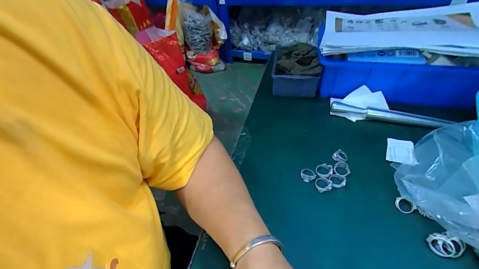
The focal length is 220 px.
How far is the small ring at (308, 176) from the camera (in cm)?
32.5
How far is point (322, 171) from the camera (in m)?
0.321
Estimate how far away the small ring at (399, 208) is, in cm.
28.0
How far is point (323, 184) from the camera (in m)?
0.309
